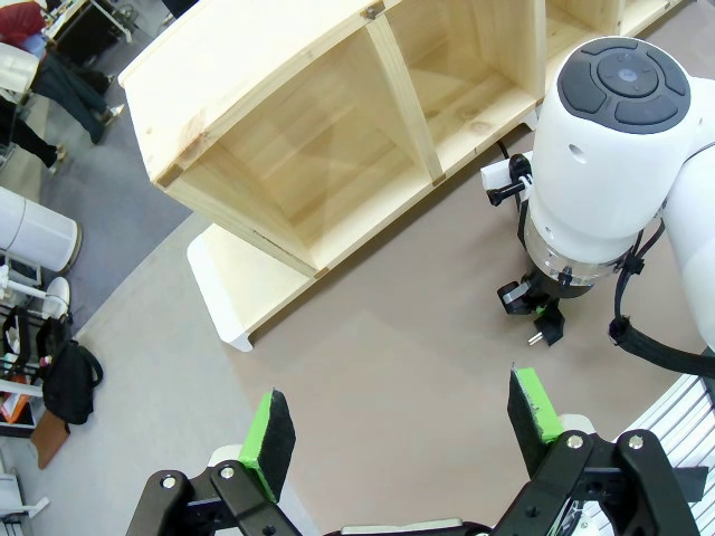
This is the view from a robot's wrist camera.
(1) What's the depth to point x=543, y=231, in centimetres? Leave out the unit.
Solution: 26.4
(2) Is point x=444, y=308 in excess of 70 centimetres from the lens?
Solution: nope
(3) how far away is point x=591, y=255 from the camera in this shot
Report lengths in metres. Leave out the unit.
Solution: 0.248
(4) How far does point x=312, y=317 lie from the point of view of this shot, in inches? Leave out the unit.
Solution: 22.6
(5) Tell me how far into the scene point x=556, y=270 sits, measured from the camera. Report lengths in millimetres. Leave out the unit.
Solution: 286
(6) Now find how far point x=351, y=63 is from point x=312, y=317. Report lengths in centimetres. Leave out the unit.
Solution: 34.5
